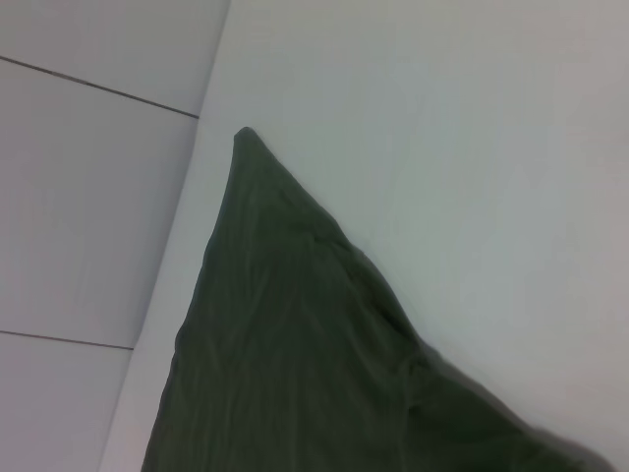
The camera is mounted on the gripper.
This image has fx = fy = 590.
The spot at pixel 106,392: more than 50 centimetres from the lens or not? yes
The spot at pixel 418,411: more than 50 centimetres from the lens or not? no
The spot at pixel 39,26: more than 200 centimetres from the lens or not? no
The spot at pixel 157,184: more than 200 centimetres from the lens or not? no
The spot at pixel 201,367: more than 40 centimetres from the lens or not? yes
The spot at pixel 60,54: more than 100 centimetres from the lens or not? no
